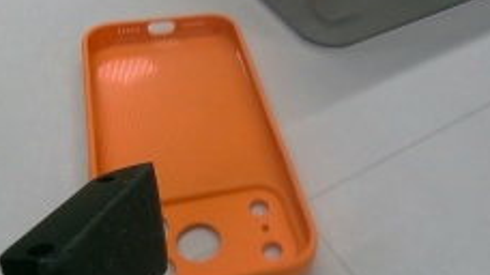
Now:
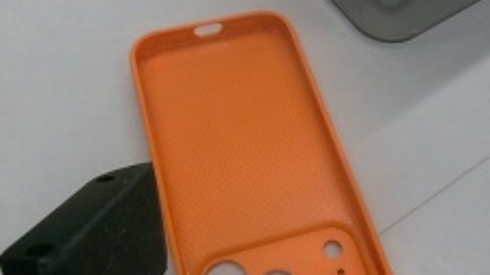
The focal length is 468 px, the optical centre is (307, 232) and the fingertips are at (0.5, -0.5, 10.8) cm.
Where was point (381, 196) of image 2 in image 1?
[312, 169]
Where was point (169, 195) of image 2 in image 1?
[101, 159]
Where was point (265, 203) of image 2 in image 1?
[196, 166]
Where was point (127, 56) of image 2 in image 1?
[80, 43]
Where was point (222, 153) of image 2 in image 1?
[159, 126]
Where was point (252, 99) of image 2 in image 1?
[195, 84]
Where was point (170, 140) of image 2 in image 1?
[111, 114]
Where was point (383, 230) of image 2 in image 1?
[312, 197]
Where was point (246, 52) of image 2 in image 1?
[194, 50]
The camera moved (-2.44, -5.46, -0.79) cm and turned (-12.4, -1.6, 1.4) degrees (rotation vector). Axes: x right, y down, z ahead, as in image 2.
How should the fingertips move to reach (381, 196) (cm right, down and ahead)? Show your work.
Same point in image 1: (312, 169)
Lens distortion: small
Without the rotation = (312, 169) rotated by (12.4, 1.6, -1.4) degrees = (323, 61)
Shift in y = 61 - 196 = -135 px
Pixels from centre = 61 - 232 = -171 px
Depth = (focal length · move down - pixels from centre · move ahead) / shift = (468 · (-5.46) - (-171) · (-0.79)) / (-135) = (-2555.28 - 135.09) / (-135) = -2690.37 / (-135) = 19.9 cm
Right of the camera = (x - centre x) · depth / focal length = (381 - 307) · 19.9 / 468 = 3.1 cm
Down from the camera = (y - centre y) · depth / focal length = (196 - 232) · 19.9 / 468 = -1.5 cm
Offset = (right, down, depth) - fingertips = (3.1, -1.5, 19.9) - (0.5, -0.5, 10.8) = (2.6, -1.0, 9.1) cm
Between the fingers? no
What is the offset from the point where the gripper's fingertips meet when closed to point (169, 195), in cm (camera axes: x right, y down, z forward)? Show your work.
Same point in image 1: (101, 159)
Lens distortion: small
Without the rotation = (101, 159) rotated by (12.4, 1.6, -1.4) degrees = (102, 57)
Shift in y = 57 - 195 = -138 px
Pixels from centre = 57 - 232 = -175 px
Depth = (focal length · move down - pixels from centre · move ahead) / shift = (468 · (-5.46) - (-175) · (-0.79)) / (-138) = (-2555.28 - 138.25) / (-138) = -2693.53 / (-138) = 19.5 cm
Right of the camera = (x - centre x) · depth / focal length = (169 - 307) · 19.5 / 468 = -5.8 cm
Down from the camera = (y - centre y) · depth / focal length = (195 - 232) · 19.5 / 468 = -1.5 cm
Offset = (right, down, depth) - fingertips = (-5.8, -1.5, 19.5) - (0.5, -0.5, 10.8) = (-6.3, -1.0, 8.7) cm
Between the fingers? no
